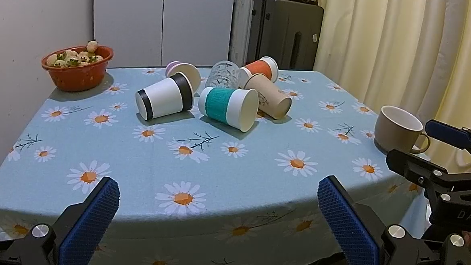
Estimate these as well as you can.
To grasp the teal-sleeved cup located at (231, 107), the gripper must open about 2.4 inches.
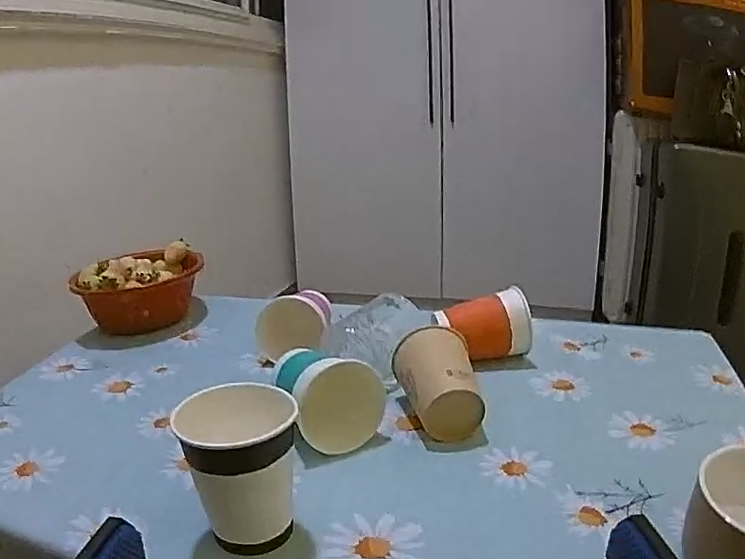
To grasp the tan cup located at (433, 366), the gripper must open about 2.2 inches.
